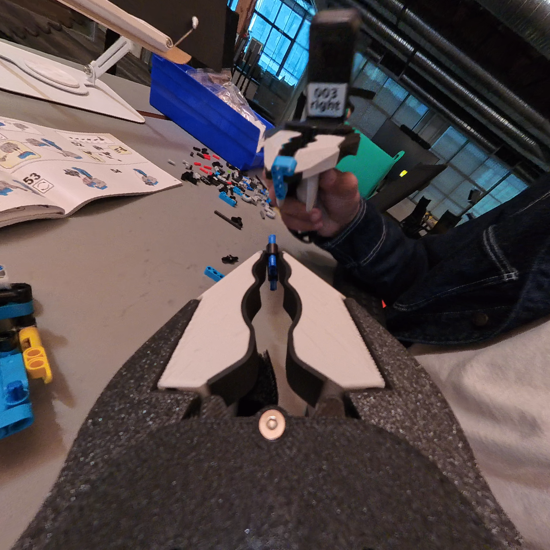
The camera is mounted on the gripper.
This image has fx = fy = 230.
> Guess how far point [59, 251] is from the lens. In mm, please. Answer in JSON.
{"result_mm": 183}
> From the camera, how far is point [39, 47]? In mm, please. Answer in JSON.
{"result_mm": 1945}
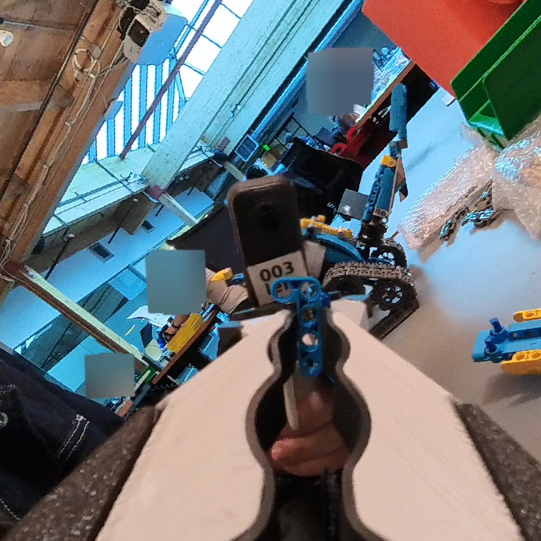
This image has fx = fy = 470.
> Guess how far point [158, 20] is from the lens. In mm, please. Answer in JSON.
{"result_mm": 4710}
> From the camera, how far is point [490, 498]? In mm, please. Answer in JSON.
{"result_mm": 66}
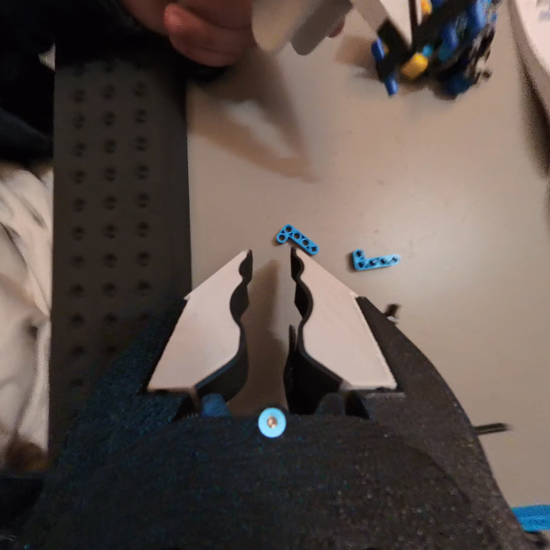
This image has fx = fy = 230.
> Guess how far point [298, 58] is from the lens. In mm, please. Answer in JSON.
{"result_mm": 189}
> From the camera, how far is point [130, 207]? In mm, please. Answer in JSON.
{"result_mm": 166}
